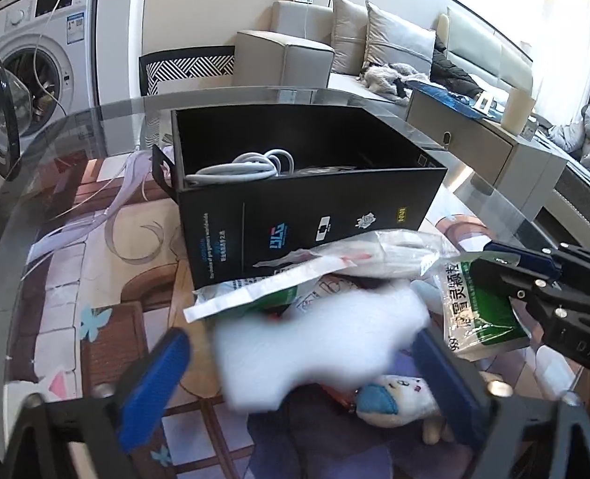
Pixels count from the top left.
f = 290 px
Question: how far apart the blue cap at (390, 403) and the surface at (369, 477)
A rough figure will do.
Answer: Best guess: 5 cm.

Question: Who's farther from the camera here, the surface at (371, 78) or the surface at (428, 469)?
Answer: The surface at (371, 78) sits farther back.

Question: Answer this for the image: the surface at (102, 52) closer to the camera than the blue cap at (390, 403)? Yes or no?
Answer: no

